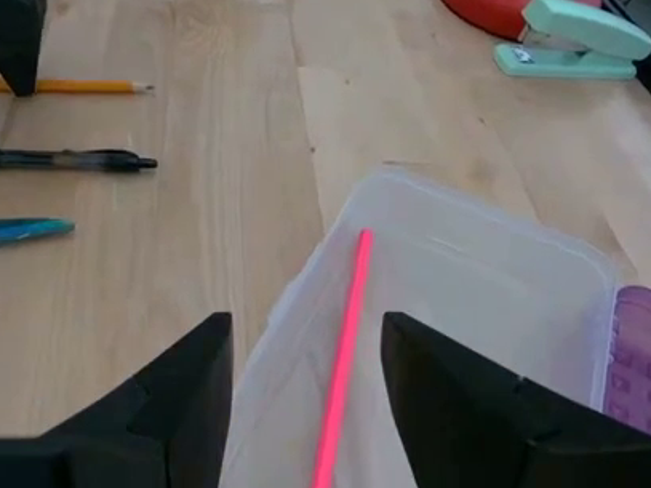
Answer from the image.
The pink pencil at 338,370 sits 10in from the camera.
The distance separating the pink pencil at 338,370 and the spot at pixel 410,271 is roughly 3in.
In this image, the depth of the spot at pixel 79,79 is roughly 13in.
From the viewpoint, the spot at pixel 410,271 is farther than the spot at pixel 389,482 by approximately 3in.
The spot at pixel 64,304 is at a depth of 9in.
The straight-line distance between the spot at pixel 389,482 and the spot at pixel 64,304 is 7in.
